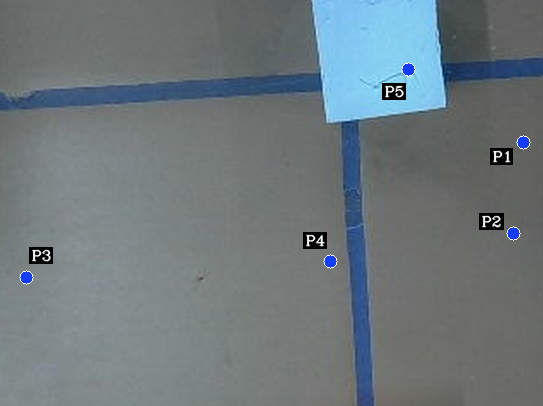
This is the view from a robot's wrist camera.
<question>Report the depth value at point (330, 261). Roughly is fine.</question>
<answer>462 mm</answer>
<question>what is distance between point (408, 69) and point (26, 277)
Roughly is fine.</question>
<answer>256 mm</answer>
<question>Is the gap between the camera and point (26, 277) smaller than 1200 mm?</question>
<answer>yes</answer>
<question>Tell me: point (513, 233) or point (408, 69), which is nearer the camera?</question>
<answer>point (408, 69)</answer>
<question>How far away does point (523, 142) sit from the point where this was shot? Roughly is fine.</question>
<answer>439 mm</answer>
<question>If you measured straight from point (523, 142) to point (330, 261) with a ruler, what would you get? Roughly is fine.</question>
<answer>131 mm</answer>
